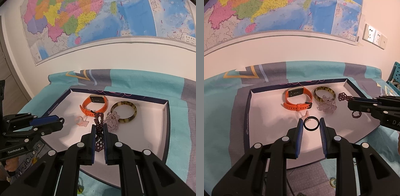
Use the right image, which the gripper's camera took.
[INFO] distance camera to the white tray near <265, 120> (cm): 18
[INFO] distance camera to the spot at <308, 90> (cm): 23
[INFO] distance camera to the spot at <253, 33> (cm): 21
